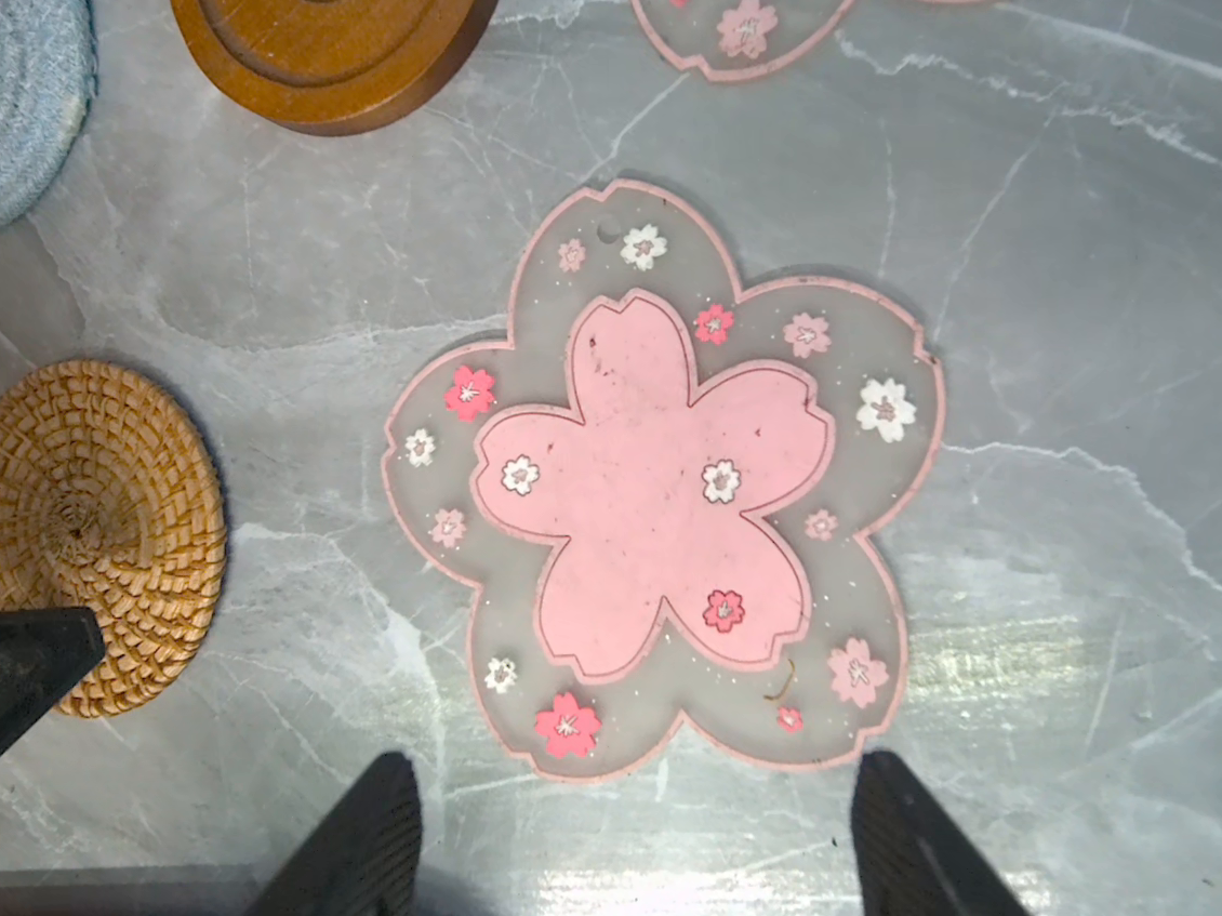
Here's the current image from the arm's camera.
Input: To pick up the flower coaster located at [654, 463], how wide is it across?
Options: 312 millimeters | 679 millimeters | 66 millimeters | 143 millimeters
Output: 143 millimeters
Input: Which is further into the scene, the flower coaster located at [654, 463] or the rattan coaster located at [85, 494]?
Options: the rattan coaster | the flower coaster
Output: the rattan coaster
